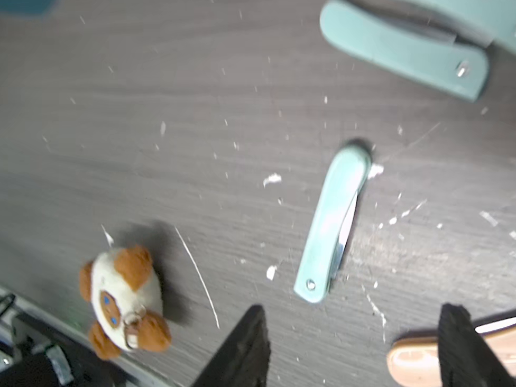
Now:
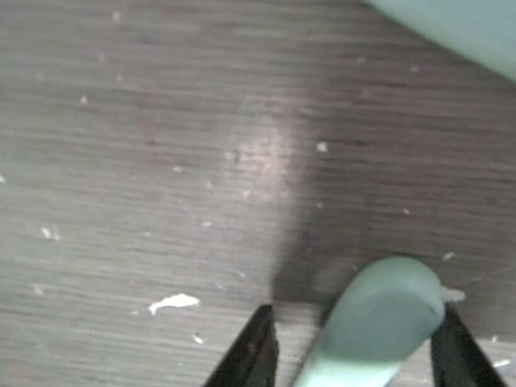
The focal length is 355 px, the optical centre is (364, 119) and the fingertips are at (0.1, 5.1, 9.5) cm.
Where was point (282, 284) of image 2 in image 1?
[311, 165]
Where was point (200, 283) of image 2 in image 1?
[282, 167]
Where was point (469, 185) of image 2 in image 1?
[377, 112]
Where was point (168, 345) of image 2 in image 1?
[267, 205]
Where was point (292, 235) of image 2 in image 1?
[316, 140]
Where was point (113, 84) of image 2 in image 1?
[265, 83]
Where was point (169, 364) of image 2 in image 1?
[266, 217]
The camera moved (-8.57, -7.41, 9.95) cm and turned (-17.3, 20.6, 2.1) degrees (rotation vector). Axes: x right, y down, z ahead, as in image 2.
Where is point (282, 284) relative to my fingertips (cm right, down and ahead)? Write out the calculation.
In image 1: (311, 165)
Lens distortion: small
With the camera's turn undone = (311, 165) rotated by (17.3, -20.6, -2.1) degrees = (165, 59)
Shift in y = 59 - 284 = -225 px
Pixels from centre = 59 - 119 = -60 px
Depth = (focal length * move down - pixels from centre * move ahead) / shift = (355 * (-7.41) - (-60) * 9.95) / (-225) = (-2630.55 - (-597)) / (-225) = -2033.55 / (-225) = 9.0 cm
Right of the camera ~ -2.1 cm
Down from the camera ~ 3.9 cm
Offset = (right, down, depth) - fingertips = (-2.1, 3.9, 9.0) - (0.1, 5.1, 9.5) = (-2.2, -1.2, -0.5) cm
Between the fingers? maybe
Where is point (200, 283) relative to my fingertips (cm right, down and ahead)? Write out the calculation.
In image 1: (282, 167)
Lens distortion: small
With the camera's turn undone = (282, 167) rotated by (17.3, -20.6, -2.1) degrees = (127, 63)
Shift in y = 63 - 283 = -220 px
Pixels from centre = 63 - 119 = -56 px
Depth = (focal length * move down - pixels from centre * move ahead) / shift = (355 * (-7.41) - (-56) * 9.95) / (-220) = (-2630.55 - (-557.2)) / (-220) = -2073.35 / (-220) = 9.4 cm
Right of the camera ~ -4.3 cm
Down from the camera ~ 4.1 cm
Offset = (right, down, depth) - fingertips = (-4.3, 4.1, 9.4) - (0.1, 5.1, 9.5) = (-4.4, -1.0, -0.1) cm
Between the fingers? maybe
